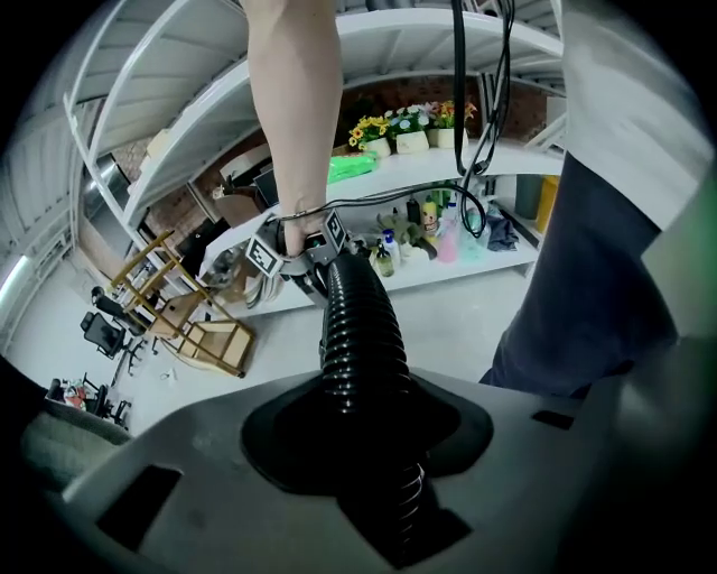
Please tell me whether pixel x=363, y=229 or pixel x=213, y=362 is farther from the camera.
pixel x=363, y=229
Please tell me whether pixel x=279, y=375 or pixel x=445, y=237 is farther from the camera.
pixel x=279, y=375
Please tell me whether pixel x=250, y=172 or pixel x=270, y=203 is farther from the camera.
pixel x=250, y=172
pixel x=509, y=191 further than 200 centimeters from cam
no
